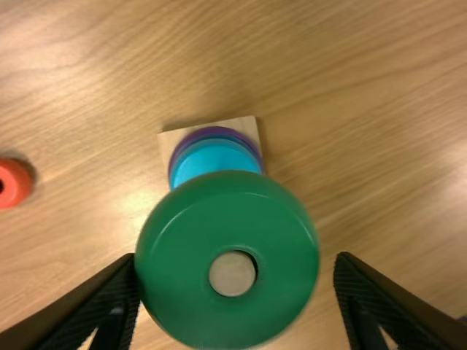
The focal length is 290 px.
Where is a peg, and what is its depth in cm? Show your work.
Pixel: (231, 274)
Edges: (209, 273), (255, 273)
Apparent span = 255 - 209 = 46 px
Real span ≈ 1.4 cm
Distance = focal length · real span / apparent span = 290 · 1.4 / 46 = 8.8 cm
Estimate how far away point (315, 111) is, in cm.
26.4
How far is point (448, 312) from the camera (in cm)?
32.4
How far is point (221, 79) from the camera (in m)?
0.25
